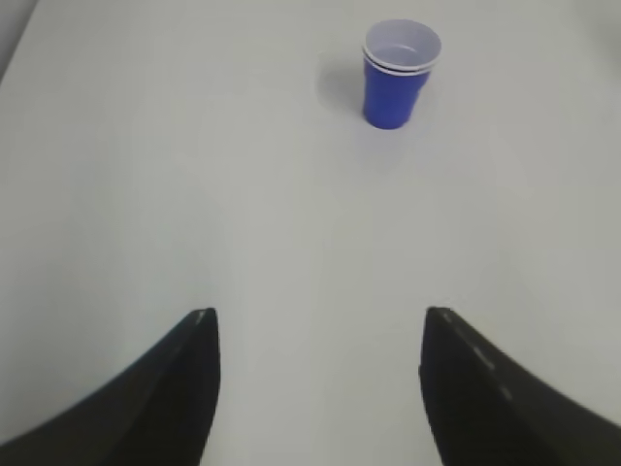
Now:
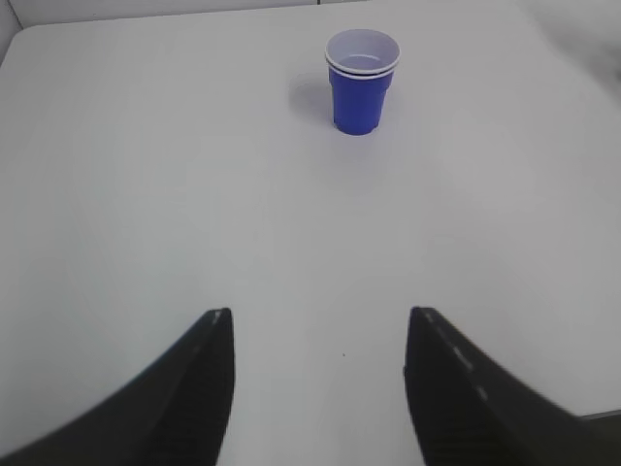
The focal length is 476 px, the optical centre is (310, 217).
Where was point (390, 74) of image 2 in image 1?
[427, 72]
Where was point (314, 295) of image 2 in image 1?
[327, 296]
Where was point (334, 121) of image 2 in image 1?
[363, 113]
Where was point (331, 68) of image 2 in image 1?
[366, 59]
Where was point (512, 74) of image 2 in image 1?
[556, 77]
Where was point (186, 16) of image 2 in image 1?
out of view
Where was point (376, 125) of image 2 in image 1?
[408, 120]
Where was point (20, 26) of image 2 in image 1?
out of view
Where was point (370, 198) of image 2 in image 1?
[393, 199]
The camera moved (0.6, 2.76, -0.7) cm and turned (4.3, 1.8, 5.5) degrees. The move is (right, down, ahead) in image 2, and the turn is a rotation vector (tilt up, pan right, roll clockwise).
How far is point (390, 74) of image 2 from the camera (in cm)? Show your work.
In image 1: (427, 72)
Lens distortion: small
Without the rotation = (427, 72) rotated by (-4.3, -1.8, -5.5) degrees = (397, 102)
Shift in y = 102 − 74 = 28 px
Pixels from centre = 102 − 217 = -115 px
Depth = (focal length × move down − pixels from centre × move ahead) ÷ shift = (476 × 2.76 − (-115) × (-0.7)) ÷ 28 = (1313.76 − 80.5) ÷ 28 = 1233.26 ÷ 28 = 44.0 cm
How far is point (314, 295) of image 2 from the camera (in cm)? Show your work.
In image 1: (327, 296)
Lens distortion: small
Without the rotation = (327, 296) rotated by (-4.3, -1.8, -5.5) degrees = (322, 332)
Shift in y = 332 − 295 = 37 px
Pixels from centre = 332 − 217 = 115 px
Depth = (focal length × move down − pixels from centre × move ahead) ÷ shift = (476 × 2.76 − 115 × (-0.7)) ÷ 37 = (1313.76 − (-80.5)) ÷ 37 = 1394.26 ÷ 37 = 37.7 cm
